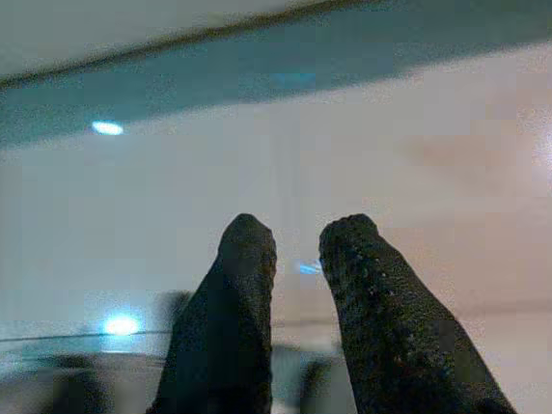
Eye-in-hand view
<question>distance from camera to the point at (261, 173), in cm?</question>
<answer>Maybe 66 cm.</answer>
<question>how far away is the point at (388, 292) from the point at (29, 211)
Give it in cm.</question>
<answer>Estimated: 90 cm.</answer>
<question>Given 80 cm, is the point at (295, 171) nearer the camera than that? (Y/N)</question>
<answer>Y.</answer>
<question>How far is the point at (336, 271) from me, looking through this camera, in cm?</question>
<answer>Around 9 cm.</answer>
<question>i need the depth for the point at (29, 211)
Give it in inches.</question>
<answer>Roughly 31 in from the viewpoint.</answer>
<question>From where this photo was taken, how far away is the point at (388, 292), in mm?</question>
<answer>I'd say 66 mm.</answer>
